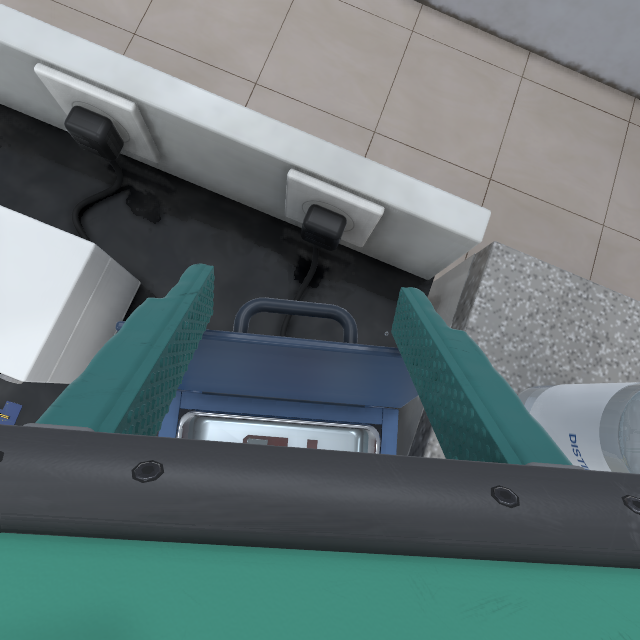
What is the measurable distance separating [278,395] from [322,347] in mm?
108

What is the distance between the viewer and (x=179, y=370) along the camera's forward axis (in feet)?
0.479

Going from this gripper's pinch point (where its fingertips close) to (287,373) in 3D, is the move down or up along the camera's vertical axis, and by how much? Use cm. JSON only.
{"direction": "down", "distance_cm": 4.1}

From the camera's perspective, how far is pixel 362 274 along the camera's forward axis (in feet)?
1.550

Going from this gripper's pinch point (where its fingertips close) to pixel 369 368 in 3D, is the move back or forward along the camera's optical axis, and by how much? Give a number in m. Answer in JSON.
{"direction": "forward", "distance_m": 0.036}

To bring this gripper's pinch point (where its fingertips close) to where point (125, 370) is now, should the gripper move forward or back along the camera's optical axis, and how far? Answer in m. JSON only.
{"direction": "back", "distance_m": 0.096}

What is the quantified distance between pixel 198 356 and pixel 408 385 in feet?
0.415

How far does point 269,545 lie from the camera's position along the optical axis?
0.062m

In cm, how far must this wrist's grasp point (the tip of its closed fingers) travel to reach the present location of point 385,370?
6.9

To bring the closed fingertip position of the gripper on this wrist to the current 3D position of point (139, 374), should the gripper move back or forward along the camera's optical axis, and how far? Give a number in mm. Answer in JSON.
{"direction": "back", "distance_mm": 95}

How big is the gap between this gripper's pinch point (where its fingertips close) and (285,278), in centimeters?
25.9

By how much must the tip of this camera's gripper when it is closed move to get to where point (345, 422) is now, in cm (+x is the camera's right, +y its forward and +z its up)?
(2.6, 12.5, -8.7)

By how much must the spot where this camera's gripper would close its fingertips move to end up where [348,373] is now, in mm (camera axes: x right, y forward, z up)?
(23, 48, -40)

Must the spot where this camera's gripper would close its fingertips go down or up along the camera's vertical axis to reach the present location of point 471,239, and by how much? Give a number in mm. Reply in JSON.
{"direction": "up", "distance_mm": 56}

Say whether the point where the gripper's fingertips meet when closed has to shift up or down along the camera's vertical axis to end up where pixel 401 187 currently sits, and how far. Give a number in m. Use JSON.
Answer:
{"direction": "up", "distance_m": 0.098}

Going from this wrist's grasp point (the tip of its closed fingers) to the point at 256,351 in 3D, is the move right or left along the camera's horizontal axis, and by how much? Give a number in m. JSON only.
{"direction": "left", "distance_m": 0.026}

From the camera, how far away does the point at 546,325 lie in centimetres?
39.9

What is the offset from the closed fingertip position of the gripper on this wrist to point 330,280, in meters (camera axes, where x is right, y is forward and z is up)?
(0.018, 0.260, 0.033)

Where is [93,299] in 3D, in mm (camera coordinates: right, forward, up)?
(-184, 358, 17)

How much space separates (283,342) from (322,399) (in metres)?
0.113
